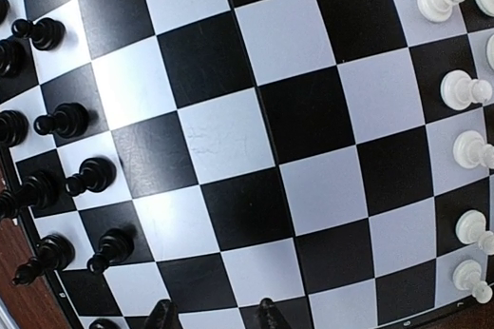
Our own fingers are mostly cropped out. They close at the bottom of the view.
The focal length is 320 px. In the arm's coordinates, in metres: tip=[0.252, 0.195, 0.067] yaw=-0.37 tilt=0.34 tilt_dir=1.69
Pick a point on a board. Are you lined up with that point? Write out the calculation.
Board: at (255, 62)
Spot straight below the gripper: (231, 255)
Error right in the picture ≈ 0.011 m
Error up in the picture ≈ 0.080 m
Picture right, in the arm's axes = (cos(yaw), sin(yaw)) = (cos(-0.37), sin(-0.37)) = (0.932, -0.362)
Picture up, in the arm's axes = (-sin(yaw), cos(yaw)) = (0.362, 0.932)
Move = error right · picture right + error up · picture up = 0.011 · (0.932, -0.362) + 0.080 · (0.362, 0.932) = (0.039, 0.071) m
New position = tip + move = (0.252, 0.195) + (0.039, 0.071) = (0.291, 0.266) m
Length of the move = √(0.039² + 0.071²) = 0.081 m
Lined up (within 0.02 m)? 0.081 ≥ 0.02, so no
